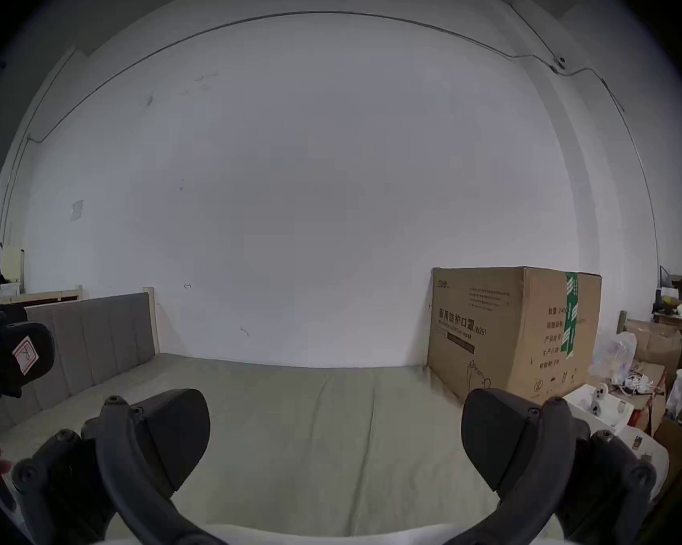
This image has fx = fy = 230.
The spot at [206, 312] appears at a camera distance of 1039 mm.
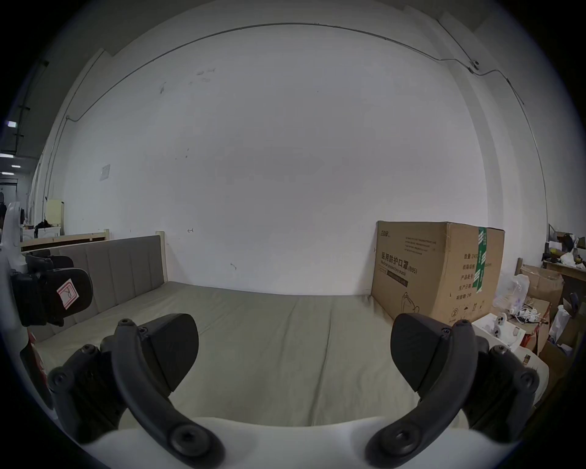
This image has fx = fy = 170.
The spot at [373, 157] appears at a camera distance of 1013 mm.
